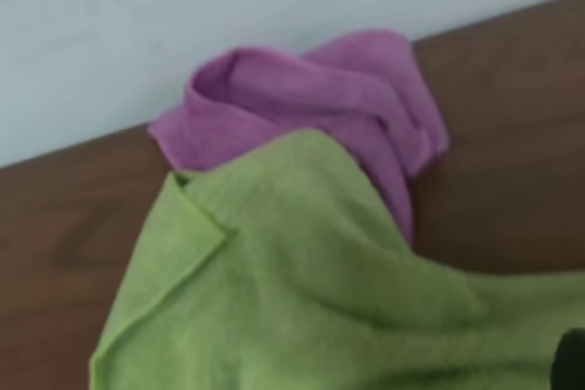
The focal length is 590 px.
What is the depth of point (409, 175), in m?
0.33
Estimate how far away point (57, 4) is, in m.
0.36
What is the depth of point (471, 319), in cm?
27.5
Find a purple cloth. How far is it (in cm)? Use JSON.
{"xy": [348, 92], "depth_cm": 33.6}
